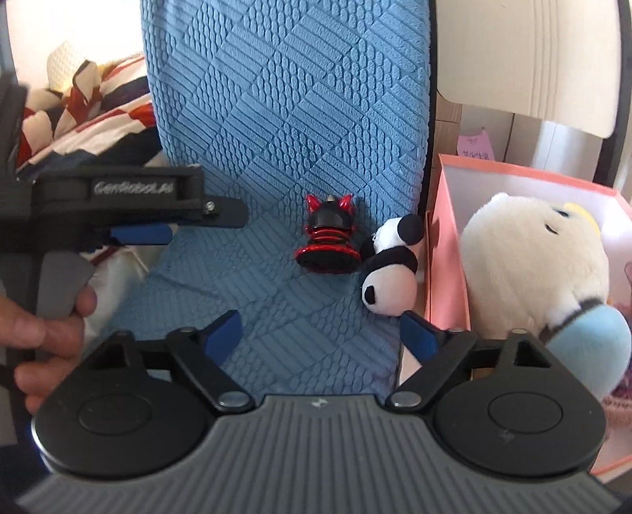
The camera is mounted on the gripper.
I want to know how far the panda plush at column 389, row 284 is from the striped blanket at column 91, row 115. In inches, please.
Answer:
35.9 in
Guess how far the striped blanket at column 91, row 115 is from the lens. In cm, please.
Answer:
57.7 cm
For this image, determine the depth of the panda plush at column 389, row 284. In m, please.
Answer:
0.266 m
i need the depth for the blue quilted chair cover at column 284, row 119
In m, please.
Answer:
0.288 m
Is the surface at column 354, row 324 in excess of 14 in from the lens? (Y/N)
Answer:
N
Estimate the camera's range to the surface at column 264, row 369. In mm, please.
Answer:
253 mm
